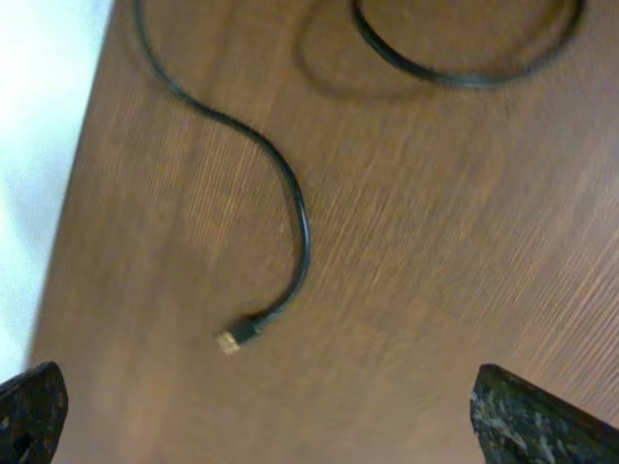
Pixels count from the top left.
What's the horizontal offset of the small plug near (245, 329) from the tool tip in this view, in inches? 0.7 inches left
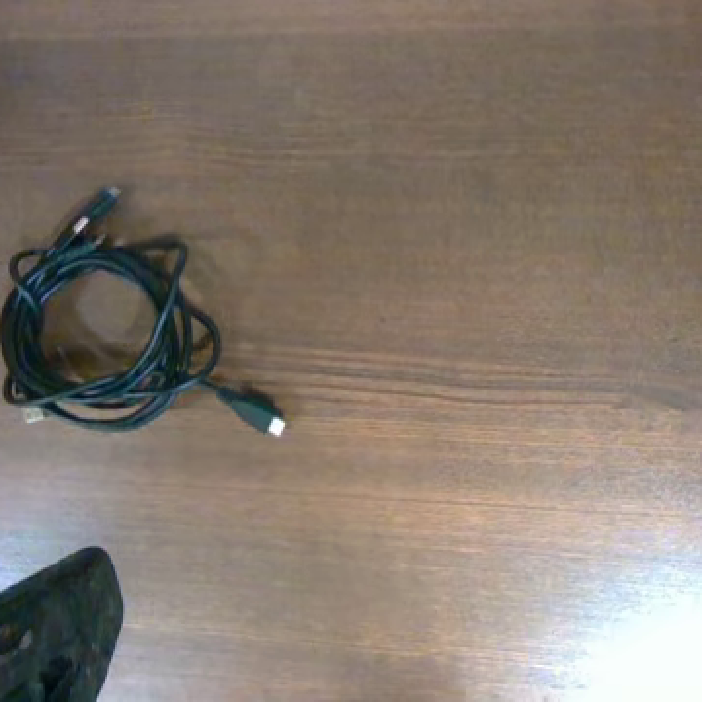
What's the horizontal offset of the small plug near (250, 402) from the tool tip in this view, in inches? 5.1 inches left
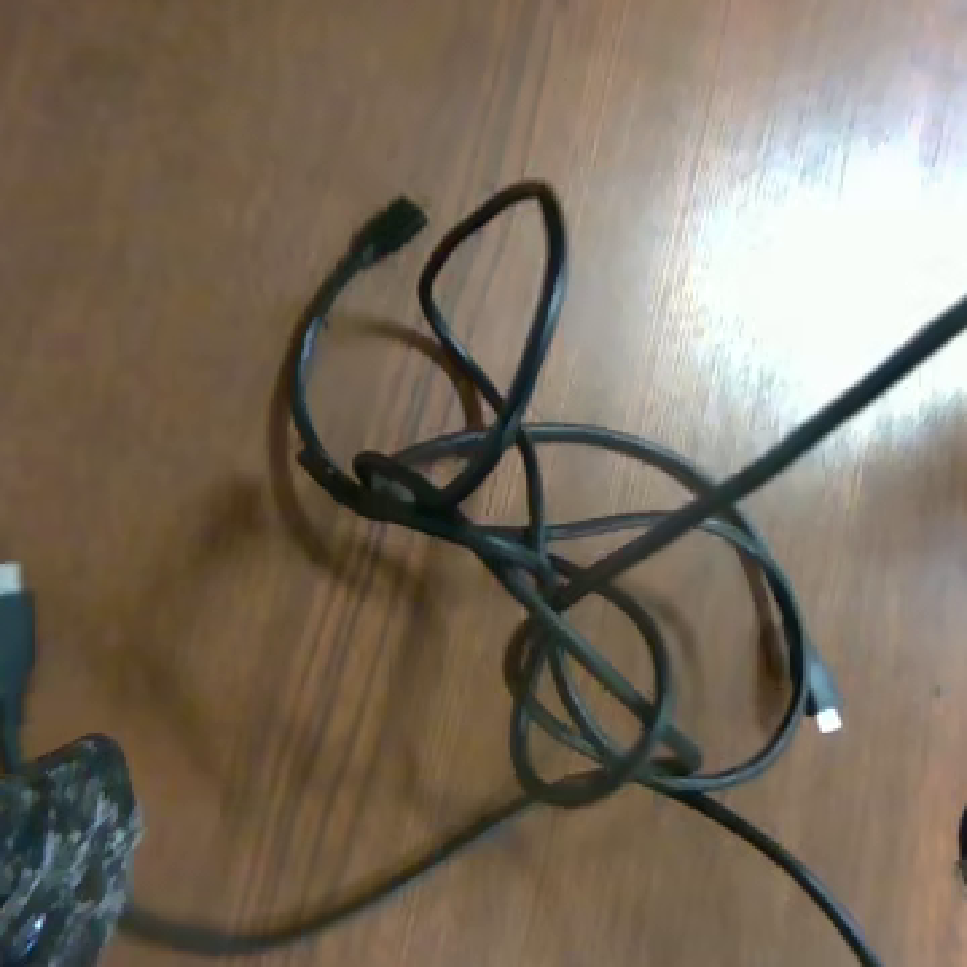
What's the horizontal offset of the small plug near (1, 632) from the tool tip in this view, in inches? 7.0 inches left
